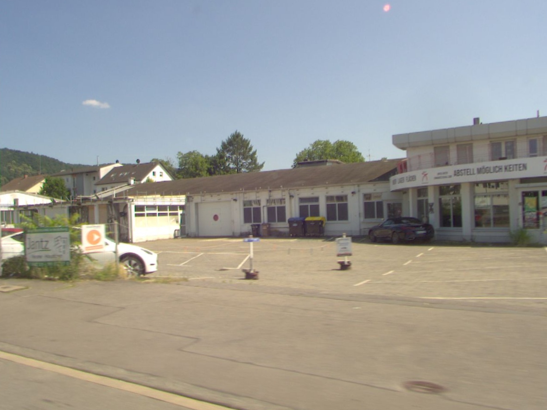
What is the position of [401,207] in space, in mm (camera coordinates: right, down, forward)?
(8847, 187, 32663)

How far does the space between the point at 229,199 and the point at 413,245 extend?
18.6 metres

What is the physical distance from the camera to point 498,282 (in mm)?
11514

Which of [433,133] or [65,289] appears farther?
[433,133]

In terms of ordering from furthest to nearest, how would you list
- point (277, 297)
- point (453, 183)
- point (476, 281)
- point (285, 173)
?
point (285, 173) → point (453, 183) → point (476, 281) → point (277, 297)

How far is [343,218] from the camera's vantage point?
34.6 meters

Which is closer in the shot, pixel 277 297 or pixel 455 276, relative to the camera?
pixel 277 297

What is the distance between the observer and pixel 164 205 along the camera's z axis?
38.1 metres

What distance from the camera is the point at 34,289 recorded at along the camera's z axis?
8.37 m

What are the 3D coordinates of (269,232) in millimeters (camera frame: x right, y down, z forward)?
(-433, 2177, 36686)

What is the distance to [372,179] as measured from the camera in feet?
113

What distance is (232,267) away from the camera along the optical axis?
17.4m

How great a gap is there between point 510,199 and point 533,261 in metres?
7.78

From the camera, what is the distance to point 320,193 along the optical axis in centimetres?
3537

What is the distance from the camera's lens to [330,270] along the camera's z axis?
15480mm

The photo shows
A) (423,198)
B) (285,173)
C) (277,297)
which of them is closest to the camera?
(277,297)

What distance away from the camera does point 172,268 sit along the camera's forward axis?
680 inches

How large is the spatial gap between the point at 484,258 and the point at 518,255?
163 centimetres

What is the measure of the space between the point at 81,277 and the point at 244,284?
376 centimetres

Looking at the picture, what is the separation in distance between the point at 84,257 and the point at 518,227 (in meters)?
20.0

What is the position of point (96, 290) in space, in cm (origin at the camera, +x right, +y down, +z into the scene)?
(-338, 156, 839)

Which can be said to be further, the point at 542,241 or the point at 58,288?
the point at 542,241

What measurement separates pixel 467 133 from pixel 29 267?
27.5 m
